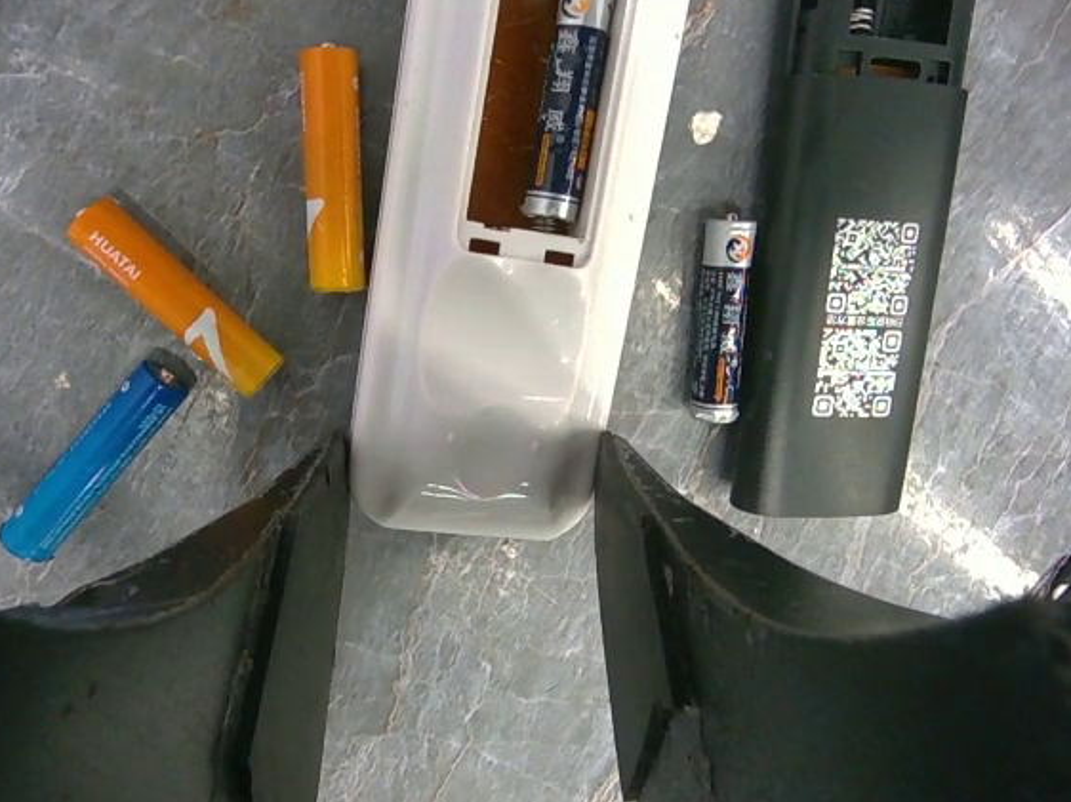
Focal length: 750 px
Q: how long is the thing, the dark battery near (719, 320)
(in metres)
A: about 0.042 m
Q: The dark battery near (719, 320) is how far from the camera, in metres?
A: about 0.152 m
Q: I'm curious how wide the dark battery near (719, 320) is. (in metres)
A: about 0.010 m
